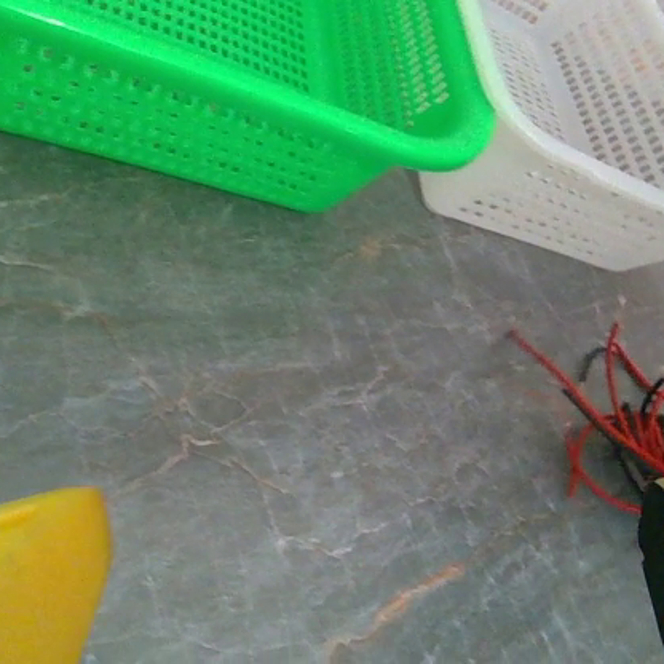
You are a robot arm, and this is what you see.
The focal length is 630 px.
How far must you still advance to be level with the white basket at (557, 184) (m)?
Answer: 0.261 m.
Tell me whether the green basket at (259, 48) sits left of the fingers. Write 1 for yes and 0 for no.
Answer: 1
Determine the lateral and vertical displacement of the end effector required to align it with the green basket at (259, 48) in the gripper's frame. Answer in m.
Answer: Left: 0.071 m and up: 0.035 m.
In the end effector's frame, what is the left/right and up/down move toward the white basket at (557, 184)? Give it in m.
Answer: Right: 0.098 m and down: 0.028 m.
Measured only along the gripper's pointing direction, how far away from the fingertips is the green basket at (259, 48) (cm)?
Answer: 32.9 cm.
